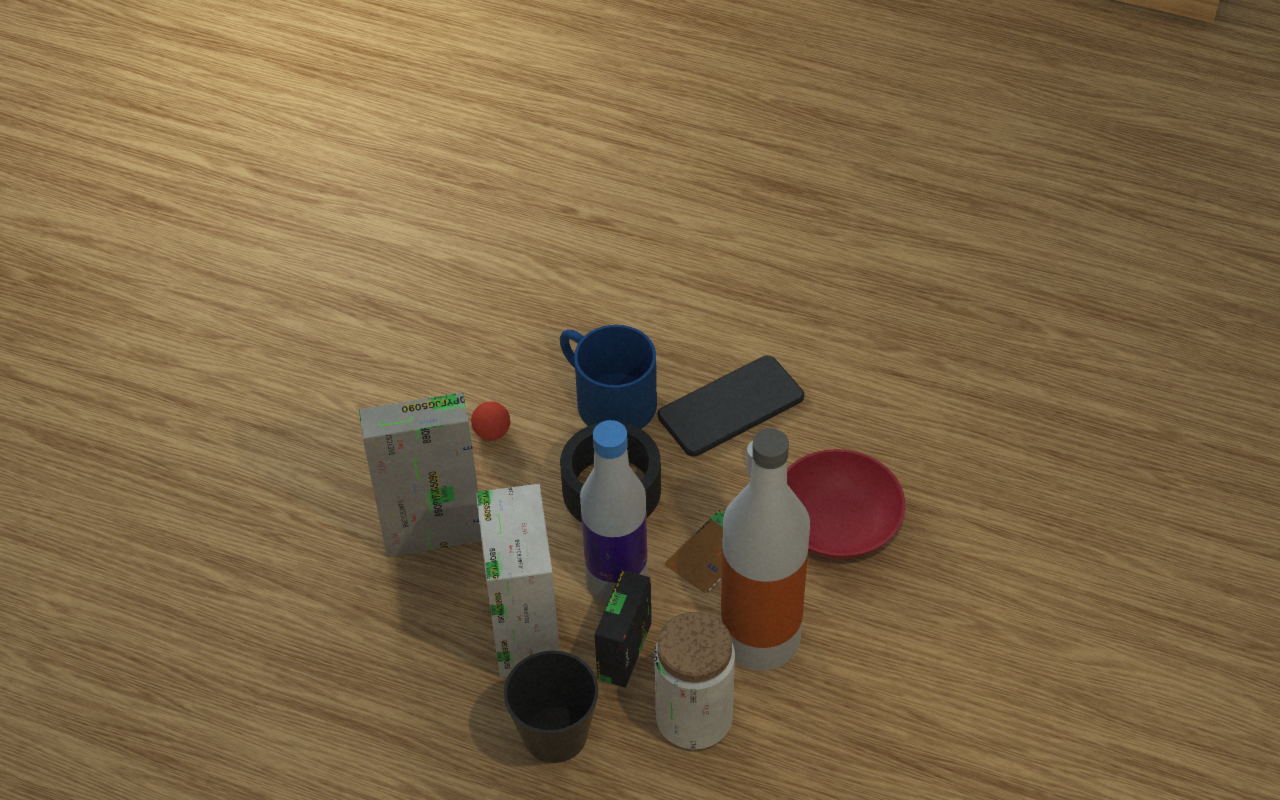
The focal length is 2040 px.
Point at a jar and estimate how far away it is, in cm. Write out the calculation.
Location: (694, 680)
Edges: (655, 680), (733, 680)
Size in the image = 733 - 655 = 78 px
Physical size ≈ 6.8 cm
Depth = focal length × physical size / size in the image = 2040 × 6.8 / 78 = 177.8 cm
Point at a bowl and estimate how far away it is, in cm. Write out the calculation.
Location: (847, 501)
Edges: (833, 449), (866, 553)
Size in the image = √((866 - 833)² + (553 - 449)²) = 109 px
Physical size ≈ 11.2 cm
Depth = focal length × physical size / size in the image = 2040 × 11.2 / 109 = 209.6 cm
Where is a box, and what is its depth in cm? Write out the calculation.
Location: (422, 473)
Edges: (372, 483), (474, 466)
Size in the image = √((474 - 372)² + (483 - 466)²) = 103 px
Physical size ≈ 9.5 cm
Depth = focal length × physical size / size in the image = 2040 × 9.5 / 103 = 188.2 cm
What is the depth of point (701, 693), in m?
1.771
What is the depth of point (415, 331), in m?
2.173
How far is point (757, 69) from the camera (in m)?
2.419
